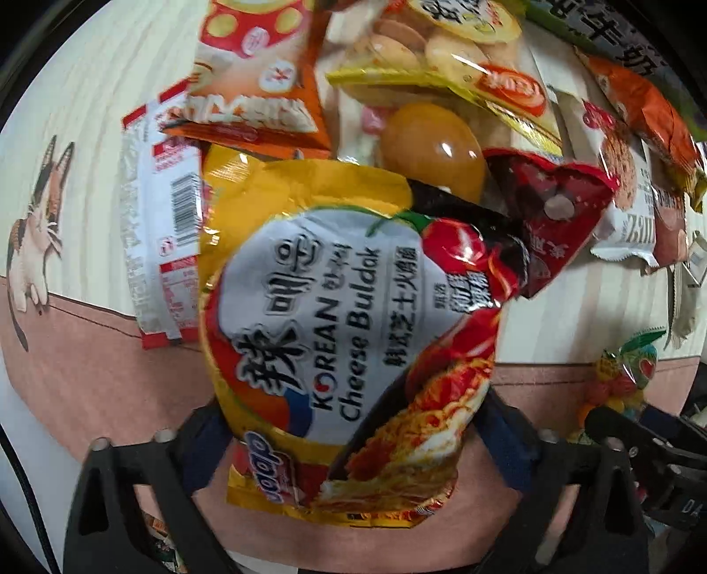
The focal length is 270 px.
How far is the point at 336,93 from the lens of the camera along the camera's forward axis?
0.276 feet

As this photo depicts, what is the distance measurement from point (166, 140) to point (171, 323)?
8.7cm

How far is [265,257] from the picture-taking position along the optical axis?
73mm

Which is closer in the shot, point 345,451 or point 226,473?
point 345,451

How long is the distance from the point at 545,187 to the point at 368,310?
69 millimetres

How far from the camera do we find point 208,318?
0.235 feet

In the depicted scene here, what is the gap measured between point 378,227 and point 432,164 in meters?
0.028

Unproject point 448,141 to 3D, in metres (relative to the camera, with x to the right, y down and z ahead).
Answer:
(0.029, -0.050, 0.071)

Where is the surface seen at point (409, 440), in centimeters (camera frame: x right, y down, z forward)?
(1.7, 4.4, 7.6)

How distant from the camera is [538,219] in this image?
2.88 inches

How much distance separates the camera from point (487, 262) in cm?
7.1

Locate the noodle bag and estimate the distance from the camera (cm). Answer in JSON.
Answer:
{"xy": [344, 336], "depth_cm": 6.8}

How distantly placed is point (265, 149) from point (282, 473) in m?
0.121

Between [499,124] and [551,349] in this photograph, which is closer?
[499,124]

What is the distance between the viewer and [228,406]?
0.077m

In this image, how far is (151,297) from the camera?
0.103m

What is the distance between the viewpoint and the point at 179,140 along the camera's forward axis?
0.285 ft

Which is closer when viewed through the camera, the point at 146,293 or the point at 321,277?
the point at 321,277
